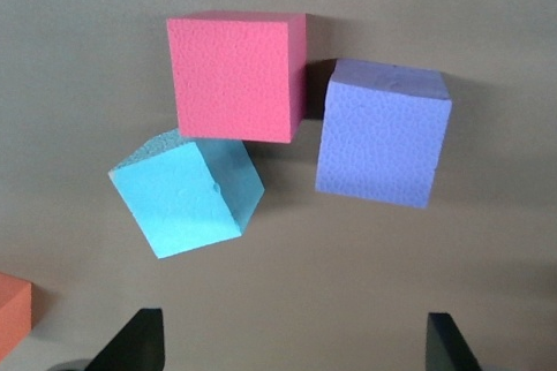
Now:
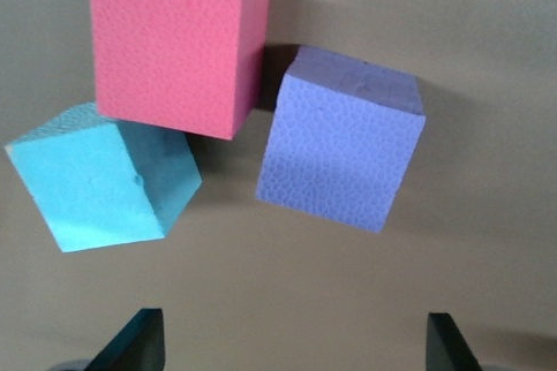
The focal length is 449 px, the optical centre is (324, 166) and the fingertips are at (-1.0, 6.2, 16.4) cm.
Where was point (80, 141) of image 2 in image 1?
[167, 160]
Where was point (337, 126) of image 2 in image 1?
[377, 118]
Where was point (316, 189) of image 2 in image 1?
[366, 175]
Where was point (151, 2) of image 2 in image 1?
[216, 39]
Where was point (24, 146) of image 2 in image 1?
[123, 171]
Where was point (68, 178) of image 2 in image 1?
[159, 193]
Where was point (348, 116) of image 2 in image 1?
[386, 109]
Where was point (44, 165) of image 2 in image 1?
[139, 184]
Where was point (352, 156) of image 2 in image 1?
[393, 142]
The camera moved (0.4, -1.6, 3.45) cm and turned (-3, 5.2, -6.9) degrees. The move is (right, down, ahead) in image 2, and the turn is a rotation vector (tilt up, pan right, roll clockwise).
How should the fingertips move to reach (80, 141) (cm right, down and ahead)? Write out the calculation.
Same point in image 1: (167, 160)
Lens distortion: small
Without the rotation = (167, 160) rotated by (3, -5.2, 6.9) degrees = (123, 114)
Shift in x = 123 − 80 = 43 px
Pixels from centre = 123 − 324 = -201 px
Depth = (focal length × move right − pixels from centre × move ahead) / shift = (449 × 0.4 − (-201) × 3.45) / 43 = (179.6 − (-693.45)) / 43 = 873.05 / 43 = 20.3 cm
Right of the camera ≈ -11.2 cm
Down from the camera ≈ -1.1 cm
Offset = (right, down, depth) − fingertips = (-11.2, -1.1, 20.3) − (-1.0, 6.2, 16.4) = (-10.2, -7.3, 3.9) cm
If I closed now, would that point be between the fingertips? no
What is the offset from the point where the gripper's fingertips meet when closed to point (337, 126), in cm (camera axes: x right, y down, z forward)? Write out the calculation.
Same point in image 1: (377, 118)
Lens distortion: small
Without the rotation = (377, 118) rotated by (3, -5.2, 6.9) degrees = (343, 99)
Shift in y = 99 − 126 = -27 px
Pixels from centre = 99 − 166 = -67 px
Depth = (focal length × move down − pixels from centre × move ahead) / shift = (449 × (-1.6) − (-67) × 3.45) / (-27) = (-718.4 − (-231.15)) / (-27) = -487.25 / (-27) = 18.0 cm
Right of the camera = (x − centre x) × depth / focal length = (337 − 324) × 18.0 / 449 = 0.5 cm
Down from the camera = (y − centre y) × depth / focal length = (126 − 166) × 18.0 / 449 = -1.6 cm
Offset = (right, down, depth) − fingertips = (0.5, -1.6, 18.0) − (-1.0, 6.2, 16.4) = (1.5, -7.8, 1.6) cm
If I closed now, would that point be between the fingertips? no
